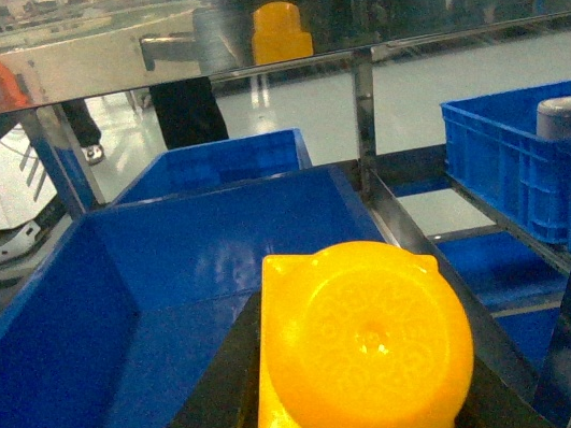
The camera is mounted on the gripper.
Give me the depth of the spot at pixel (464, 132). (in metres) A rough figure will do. 0.86 m
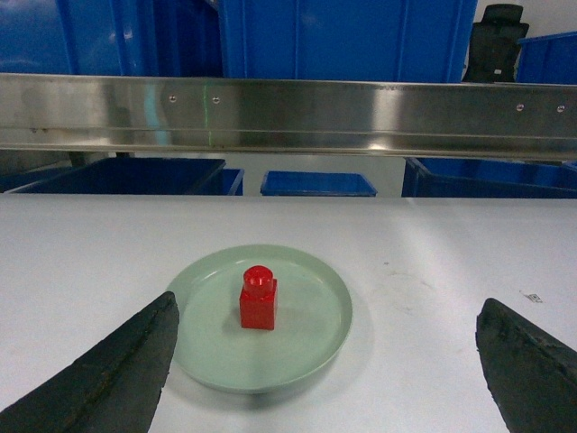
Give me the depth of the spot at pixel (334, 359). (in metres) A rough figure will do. 0.31 m
